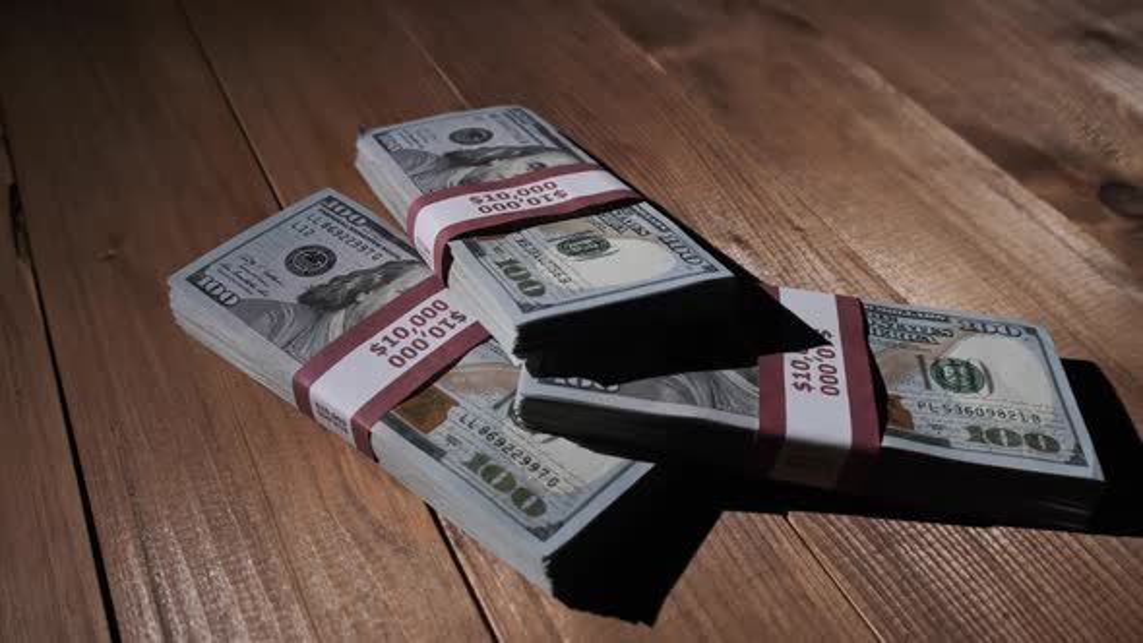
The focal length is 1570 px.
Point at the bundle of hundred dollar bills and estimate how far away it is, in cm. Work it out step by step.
Pixel: (930, 440)
Edges: (518, 399), (1087, 434)
Apparent size = √((1087 − 518)² + (434 − 399)²) = 570 px
Physical size ≈ 14.7 cm
Depth = focal length × physical size ÷ apparent size = 1570 × 14.7 ÷ 570 = 40.5 cm
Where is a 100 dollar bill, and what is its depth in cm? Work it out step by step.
Pixel: (923, 380)
Edges: (522, 386), (1074, 398)
Apparent size = √((1074 − 522)² + (398 − 386)²) = 552 px
Physical size ≈ 14.5 cm
Depth = focal length × physical size ÷ apparent size = 1570 × 14.5 ÷ 552 = 41.2 cm
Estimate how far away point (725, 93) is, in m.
0.563
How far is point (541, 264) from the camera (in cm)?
42.5
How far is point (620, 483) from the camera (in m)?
0.395
